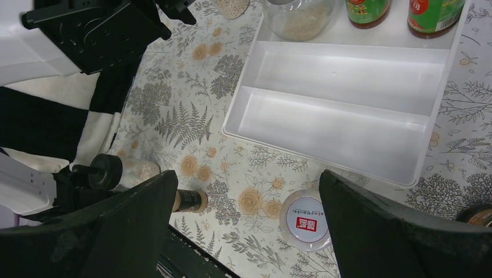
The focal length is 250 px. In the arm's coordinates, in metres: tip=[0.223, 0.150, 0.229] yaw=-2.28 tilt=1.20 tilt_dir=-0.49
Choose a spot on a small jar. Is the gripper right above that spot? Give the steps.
Small jar: at (296, 17)
Spot straight below the gripper: (310, 188)
Gap right in the image ≈ -0.011 m
Gap up in the image ≈ 0.237 m
Image right, in the arm's axes = (cos(yaw), sin(yaw)) = (cos(-2.28), sin(-2.28)) = (-0.651, -0.759)
Image up, in the arm's axes = (-sin(yaw), cos(yaw)) = (0.759, -0.651)
Move = gap right · image right + gap up · image up = -0.011 · (-0.651, -0.759) + 0.237 · (0.759, -0.651) = (0.187, -0.146) m
New position = tip + move = (0.223, 0.150) + (0.187, -0.146) = (0.410, 0.004) m
Distance to move = √(0.187² + (-0.146)²) = 0.237 m
Lined up (within 0.02 m)? 0.237 ≥ 0.02, so no
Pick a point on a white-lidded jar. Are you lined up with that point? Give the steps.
White-lidded jar: at (303, 219)
Spot straight below the gripper: (310, 188)
Gap right in the image ≈ -0.009 m
Gap up in the image ≈ -0.031 m
Image right, in the arm's axes = (cos(yaw), sin(yaw)) = (cos(-2.28), sin(-2.28)) = (-0.651, -0.759)
Image up, in the arm's axes = (-sin(yaw), cos(yaw)) = (0.759, -0.651)
Move = gap right · image right + gap up · image up = -0.009 · (-0.651, -0.759) + (-0.031) · (0.759, -0.651) = (-0.018, 0.027) m
New position = tip + move = (0.223, 0.150) + (-0.018, 0.027) = (0.205, 0.177) m
Distance to move = √((-0.018)² + 0.027²) = 0.032 m
Lined up (within 0.02 m)? 0.032 ≥ 0.02, so no
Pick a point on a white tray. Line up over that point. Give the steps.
White tray: at (337, 98)
Spot straight below the gripper: (310, 188)
Gap right in the image ≈ 0.021 m
Gap up in the image ≈ 0.134 m
Image right, in the arm's axes = (cos(yaw), sin(yaw)) = (cos(-2.28), sin(-2.28)) = (-0.651, -0.759)
Image up, in the arm's axes = (-sin(yaw), cos(yaw)) = (0.759, -0.651)
Move = gap right · image right + gap up · image up = 0.021 · (-0.651, -0.759) + 0.134 · (0.759, -0.651) = (0.088, -0.103) m
New position = tip + move = (0.223, 0.150) + (0.088, -0.103) = (0.311, 0.047) m
Distance to move = √(0.088² + (-0.103)²) = 0.135 m
Lined up before the move (within 0.02 m)? 0.135 ≥ 0.02, so no
